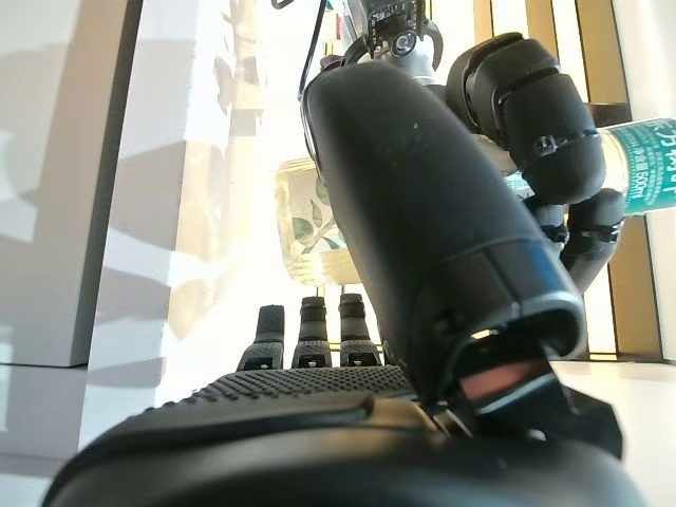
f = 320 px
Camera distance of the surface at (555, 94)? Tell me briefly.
The depth is 9.3cm.
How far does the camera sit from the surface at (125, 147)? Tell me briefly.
21.0cm, roughly.
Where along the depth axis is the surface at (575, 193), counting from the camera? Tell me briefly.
Approximately 9.1cm.
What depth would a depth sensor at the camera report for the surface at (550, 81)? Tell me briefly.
About 9.4cm from the camera.
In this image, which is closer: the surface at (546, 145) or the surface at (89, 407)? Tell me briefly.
the surface at (546, 145)
